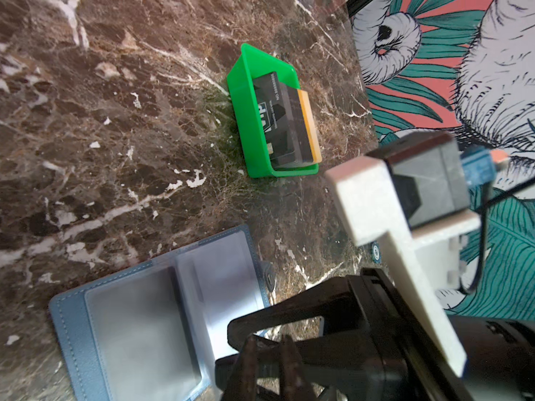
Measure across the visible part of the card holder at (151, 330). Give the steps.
Physical span: about 15.8 cm
Edge pixels: (71, 379), (269, 303)
Span in the image = sqrt((269 - 71)^2 + (379 - 303)^2) = 212 px
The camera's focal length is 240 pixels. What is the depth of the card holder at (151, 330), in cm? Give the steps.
Depth = focal length * physical span / span in the image = 240 * 15.8 / 212 = 17.9 cm
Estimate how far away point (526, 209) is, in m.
0.518
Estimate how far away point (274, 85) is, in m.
0.262
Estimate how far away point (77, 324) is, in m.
0.141
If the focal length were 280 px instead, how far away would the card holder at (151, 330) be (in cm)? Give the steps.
Depth = focal length * physical span / span in the image = 280 * 15.8 / 212 = 20.9 cm
